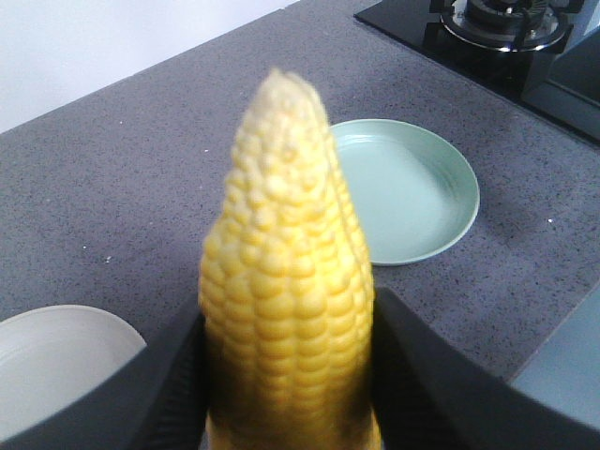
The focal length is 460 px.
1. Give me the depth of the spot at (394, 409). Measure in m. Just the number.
0.092
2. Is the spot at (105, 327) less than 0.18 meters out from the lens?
no
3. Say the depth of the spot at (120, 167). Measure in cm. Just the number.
53.6
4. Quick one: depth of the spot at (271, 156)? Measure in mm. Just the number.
81
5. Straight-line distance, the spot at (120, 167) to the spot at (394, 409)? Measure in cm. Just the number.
50.0
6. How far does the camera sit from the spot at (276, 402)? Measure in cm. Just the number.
9.3
